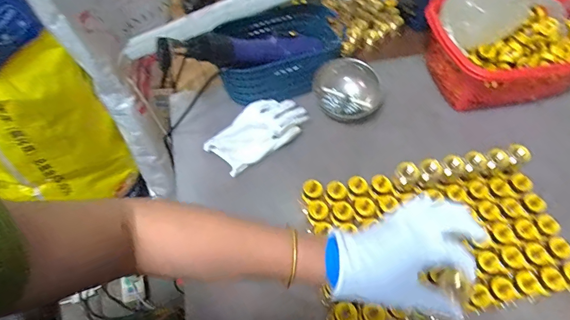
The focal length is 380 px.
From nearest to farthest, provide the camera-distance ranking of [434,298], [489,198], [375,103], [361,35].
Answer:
[434,298] → [489,198] → [375,103] → [361,35]

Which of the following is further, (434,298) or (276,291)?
(276,291)

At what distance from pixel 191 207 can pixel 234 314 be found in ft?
0.560

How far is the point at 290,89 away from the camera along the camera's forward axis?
2.178ft

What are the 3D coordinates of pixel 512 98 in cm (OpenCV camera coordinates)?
(36.8, -10.0, 61.5)

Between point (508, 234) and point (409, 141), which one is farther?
point (409, 141)

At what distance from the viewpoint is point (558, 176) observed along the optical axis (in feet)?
2.205

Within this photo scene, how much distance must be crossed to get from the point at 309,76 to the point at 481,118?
30.4cm

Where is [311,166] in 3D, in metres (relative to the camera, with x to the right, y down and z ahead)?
(0.045, 0.010, 0.662)

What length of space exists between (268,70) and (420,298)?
1.344 feet

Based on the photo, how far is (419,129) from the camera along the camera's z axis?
2.199ft

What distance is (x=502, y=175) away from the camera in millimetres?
544

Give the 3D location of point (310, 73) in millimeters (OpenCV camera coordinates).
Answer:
(44, -151, 664)

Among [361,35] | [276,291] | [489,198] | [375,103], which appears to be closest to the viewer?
[276,291]

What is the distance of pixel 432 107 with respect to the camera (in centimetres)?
66.2

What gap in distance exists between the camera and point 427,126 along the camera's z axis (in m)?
0.668

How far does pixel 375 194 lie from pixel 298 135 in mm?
168

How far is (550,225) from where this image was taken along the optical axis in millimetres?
494

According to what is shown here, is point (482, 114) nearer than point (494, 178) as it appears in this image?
No

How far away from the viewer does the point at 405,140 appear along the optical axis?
0.678 metres

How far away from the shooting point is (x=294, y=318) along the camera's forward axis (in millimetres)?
469

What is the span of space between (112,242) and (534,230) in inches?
19.60

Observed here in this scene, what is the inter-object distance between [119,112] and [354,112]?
476mm
